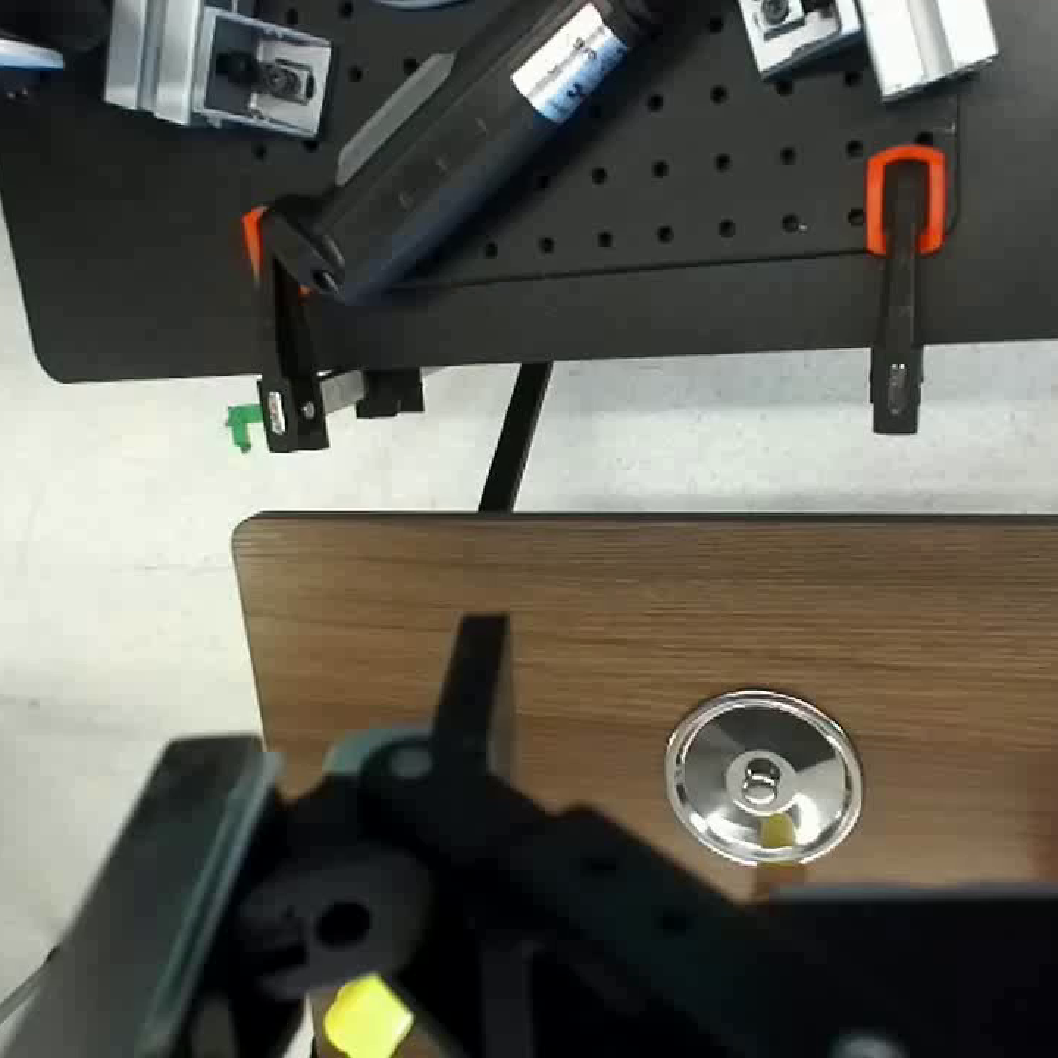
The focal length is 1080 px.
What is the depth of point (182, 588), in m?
1.484
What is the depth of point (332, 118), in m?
0.481
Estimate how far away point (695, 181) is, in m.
0.451
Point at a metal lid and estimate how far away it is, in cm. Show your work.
Position in the image: (761, 754)
Edges: (666, 776), (860, 776)
Apparent size = 860 − 666 = 194 px
Actual size ≈ 9.8 cm
Depth = focal length × actual size ÷ apparent size = 1080 × 9.8 ÷ 194 = 54.6 cm
